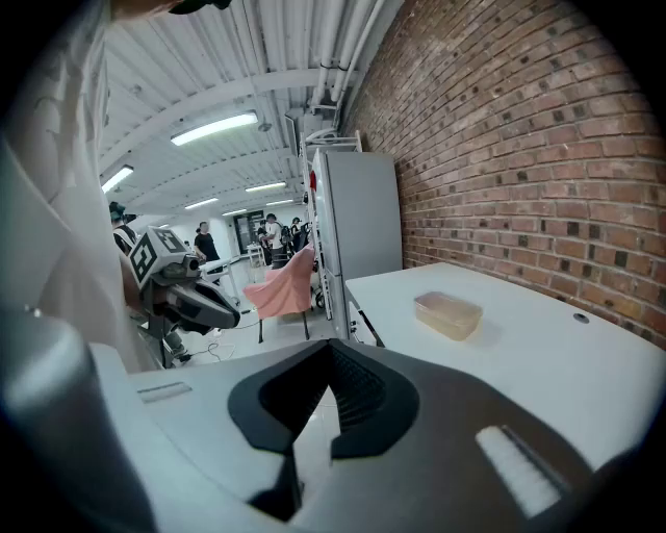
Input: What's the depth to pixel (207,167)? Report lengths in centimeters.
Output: ~265.4 cm
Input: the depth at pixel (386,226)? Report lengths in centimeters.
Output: ~105.7 cm
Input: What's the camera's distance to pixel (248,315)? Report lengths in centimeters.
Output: ~197.6 cm
